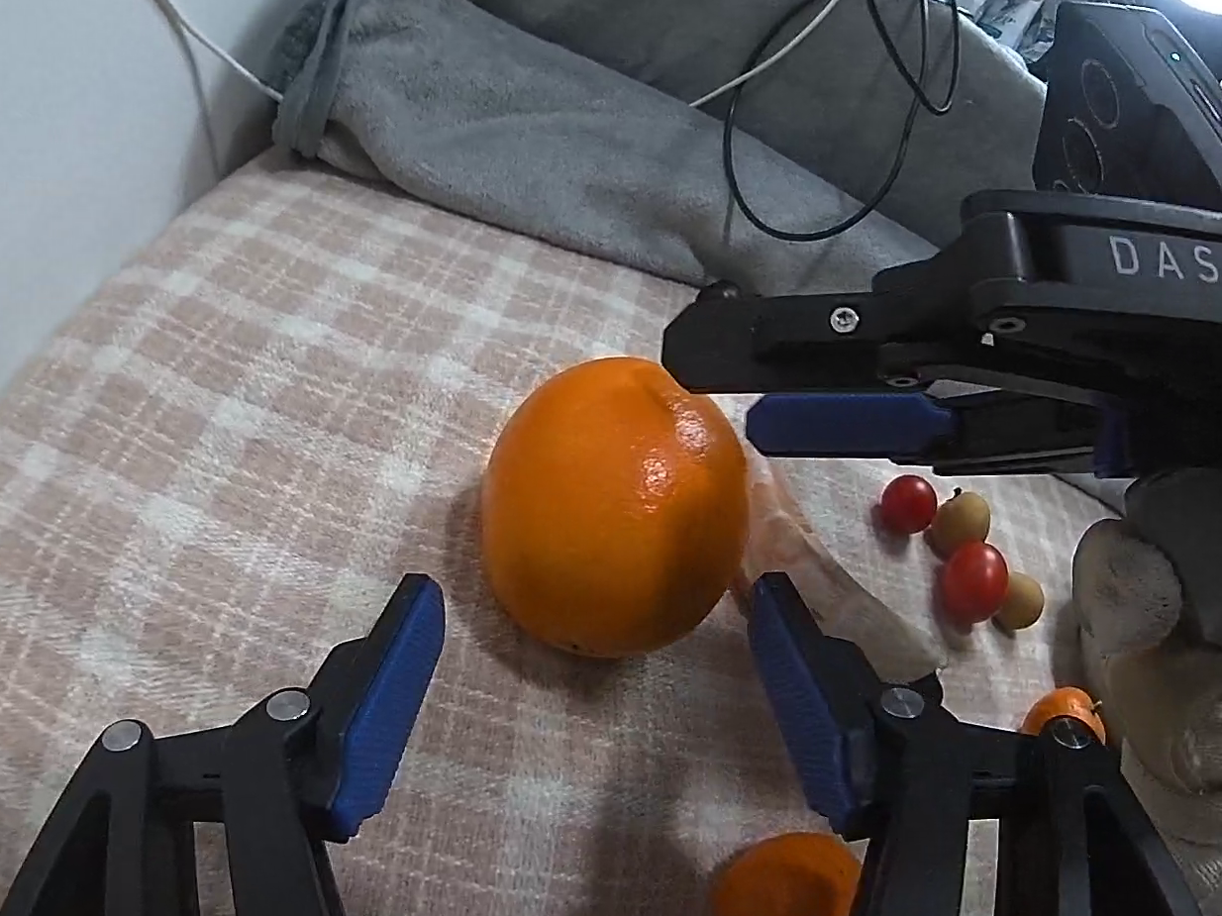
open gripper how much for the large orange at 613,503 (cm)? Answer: A gripper closing on the large orange at 613,503 needs an opening of about 5.8 cm.
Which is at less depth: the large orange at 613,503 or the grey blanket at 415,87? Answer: Between the large orange at 613,503 and the grey blanket at 415,87, the one more in the foreground is the large orange.
